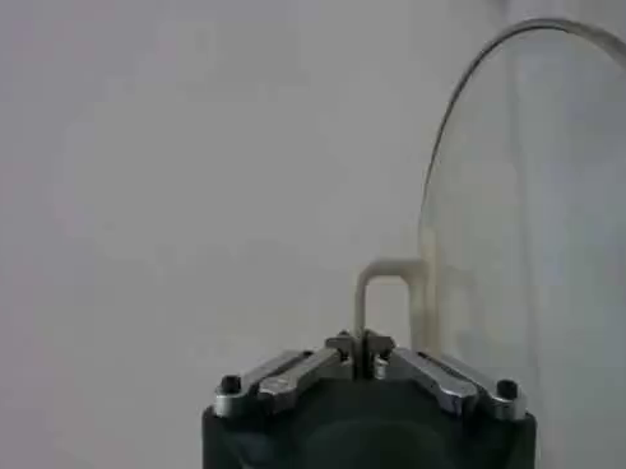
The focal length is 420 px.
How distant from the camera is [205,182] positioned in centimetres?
51.4

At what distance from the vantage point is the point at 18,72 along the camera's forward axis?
21.89 inches

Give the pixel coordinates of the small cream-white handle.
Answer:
(362, 296)

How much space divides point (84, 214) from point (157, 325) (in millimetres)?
163

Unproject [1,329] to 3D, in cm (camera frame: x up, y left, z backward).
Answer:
(-11.5, 37.5, -52.7)

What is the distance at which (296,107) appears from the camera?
51.4 centimetres

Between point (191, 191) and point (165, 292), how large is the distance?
0.124 m

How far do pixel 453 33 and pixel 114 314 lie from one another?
53.2 cm

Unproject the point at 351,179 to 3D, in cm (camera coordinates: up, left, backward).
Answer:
(6.6, -4.6, -50.2)

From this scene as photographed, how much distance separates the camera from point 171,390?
19.61 inches

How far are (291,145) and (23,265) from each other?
0.358 m

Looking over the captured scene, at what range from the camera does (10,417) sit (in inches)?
20.24

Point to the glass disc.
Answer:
(567, 228)

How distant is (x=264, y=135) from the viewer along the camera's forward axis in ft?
1.685

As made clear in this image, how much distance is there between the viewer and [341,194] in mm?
501

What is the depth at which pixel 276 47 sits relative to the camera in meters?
0.522
